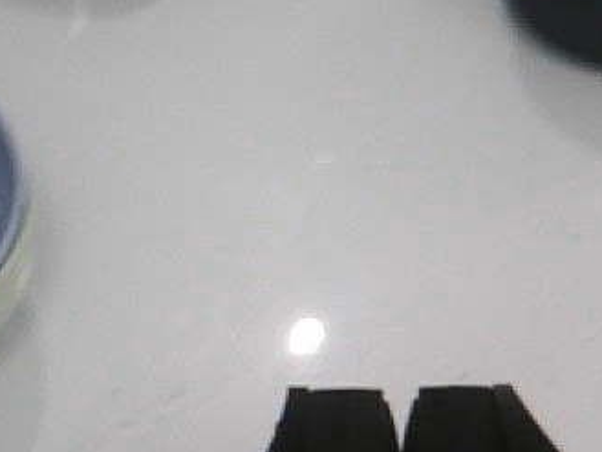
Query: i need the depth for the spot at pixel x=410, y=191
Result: 441 millimetres.
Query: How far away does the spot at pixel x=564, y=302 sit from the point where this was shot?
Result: 395 millimetres.
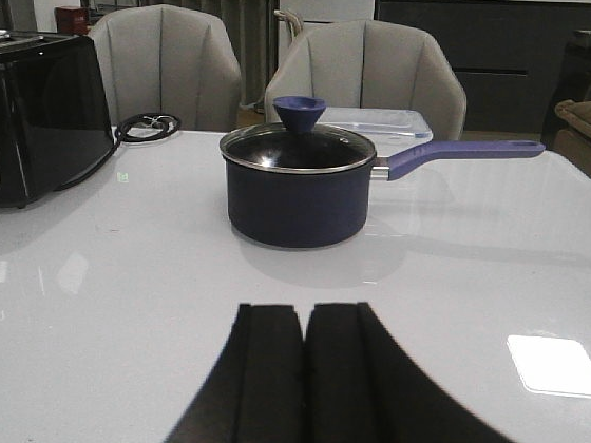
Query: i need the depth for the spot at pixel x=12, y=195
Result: 589 millimetres.
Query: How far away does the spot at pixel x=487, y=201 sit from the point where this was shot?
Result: 669 millimetres.
